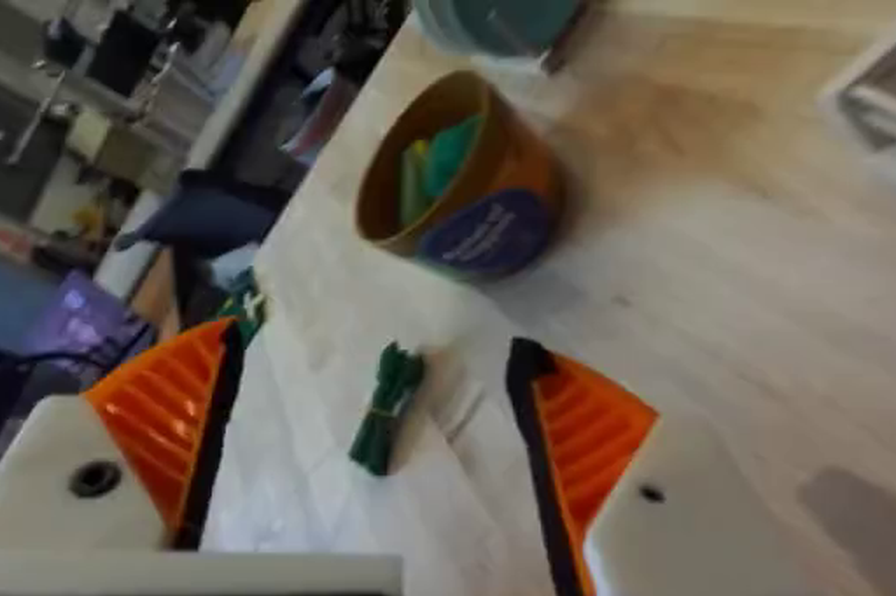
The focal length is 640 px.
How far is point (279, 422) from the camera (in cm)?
67.3
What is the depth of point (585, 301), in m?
0.404
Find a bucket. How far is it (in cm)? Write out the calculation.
Position in the image: (476, 236)
Edge pixels: (427, 265), (507, 104)
Span in pixels = √((507 − 427)² + (265 − 104)²) = 180 px
Real span ≈ 11.8 cm
Distance from the camera = focal length × real span / span in pixels = 640 × 11.8 / 180 = 42.0 cm
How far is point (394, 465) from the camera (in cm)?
48.9
